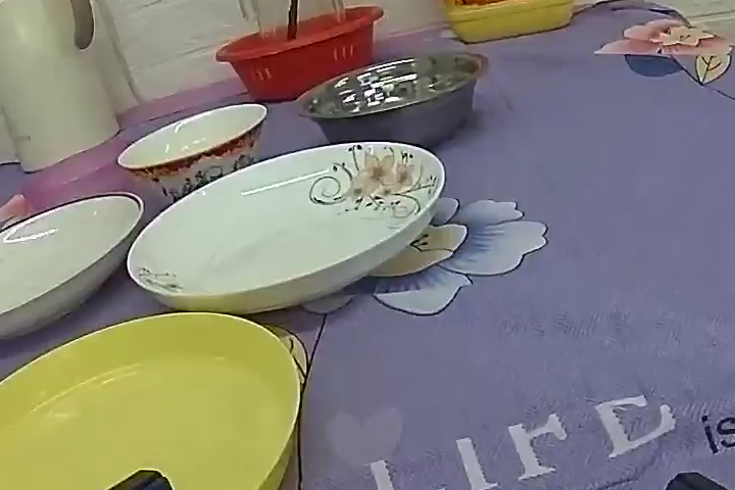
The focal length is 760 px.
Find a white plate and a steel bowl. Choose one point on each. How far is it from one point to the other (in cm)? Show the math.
White plate: pixel (278, 234), depth: about 36.3 cm
Steel bowl: pixel (436, 109), depth: about 42.6 cm
Difference across the image: about 10.8 cm
Depth difference = 42.6 - 36.3 = 6.3 cm
Total distance = sqrt(difference across the image^2 + depth difference^2) = sqrt(10.8^2 + 6.3^2) = 12.5 cm
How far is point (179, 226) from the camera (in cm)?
37.7
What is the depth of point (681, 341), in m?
0.250
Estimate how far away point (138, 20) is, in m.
0.806
